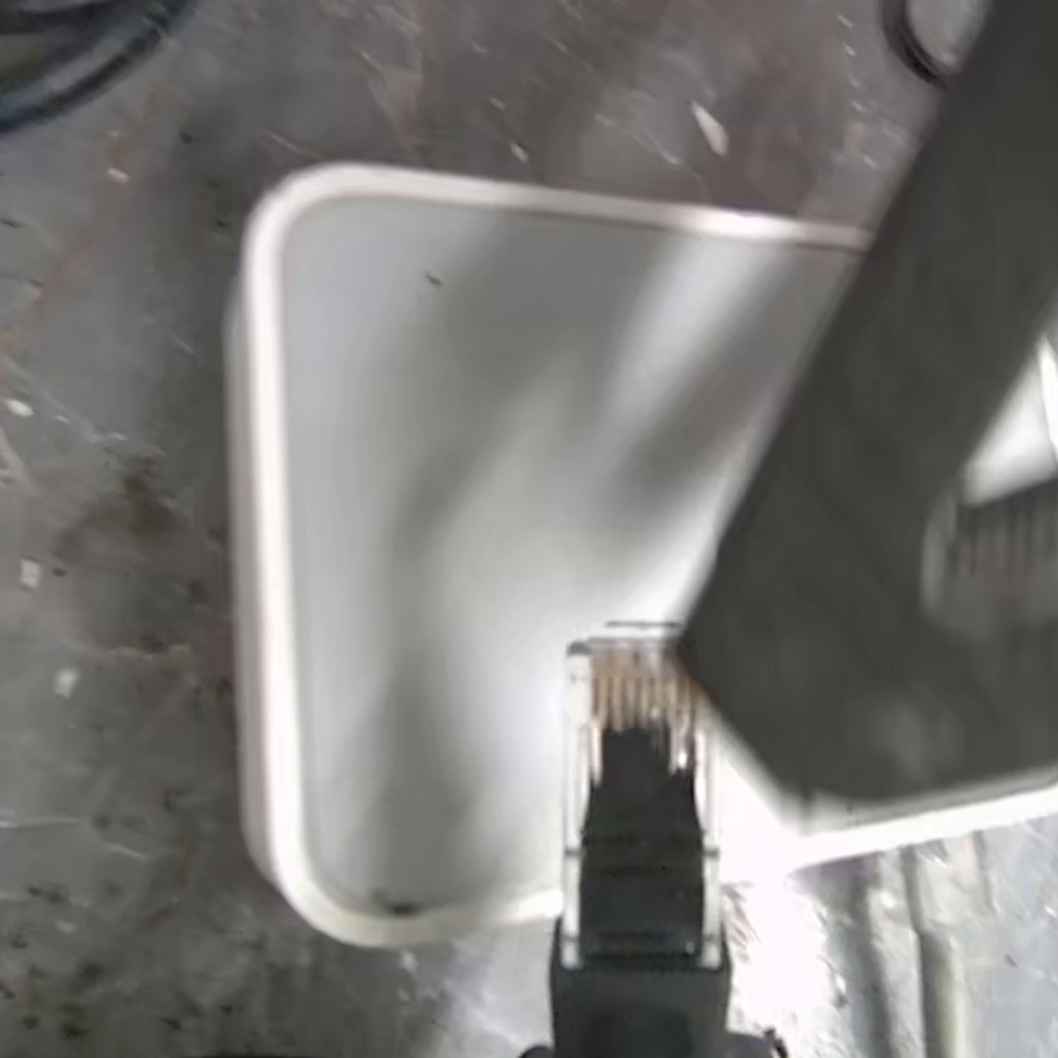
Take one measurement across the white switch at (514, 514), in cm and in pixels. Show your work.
Physical size: about 7.2 cm
Edge pixels: (459, 936), (557, 190)
Apparent size = sqrt((557 - 459)^2 + (936 - 190)^2) = 752 px
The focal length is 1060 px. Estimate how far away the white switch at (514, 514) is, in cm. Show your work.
Distance = focal length * physical size / apparent size = 1060 * 7.2 / 752 = 10.1 cm
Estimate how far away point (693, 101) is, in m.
0.156
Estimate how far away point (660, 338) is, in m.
0.119
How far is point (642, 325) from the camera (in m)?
0.118
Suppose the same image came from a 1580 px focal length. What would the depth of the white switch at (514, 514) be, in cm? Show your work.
Distance = focal length * physical size / apparent size = 1580 * 7.2 / 752 = 15.1 cm
